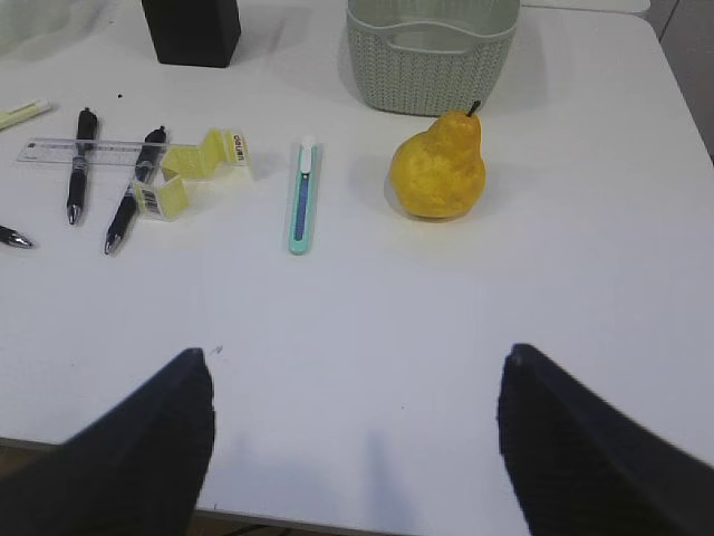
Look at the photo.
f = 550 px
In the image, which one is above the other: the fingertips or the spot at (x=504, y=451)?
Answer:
The fingertips.
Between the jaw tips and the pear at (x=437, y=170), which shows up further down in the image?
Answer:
The jaw tips.
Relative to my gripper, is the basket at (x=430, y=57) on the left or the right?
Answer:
Right.
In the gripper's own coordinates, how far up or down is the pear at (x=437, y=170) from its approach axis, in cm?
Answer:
4.1 centimetres down.
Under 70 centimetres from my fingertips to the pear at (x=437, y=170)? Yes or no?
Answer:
Yes.
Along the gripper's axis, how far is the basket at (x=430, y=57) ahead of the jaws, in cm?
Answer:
38.7 centimetres.
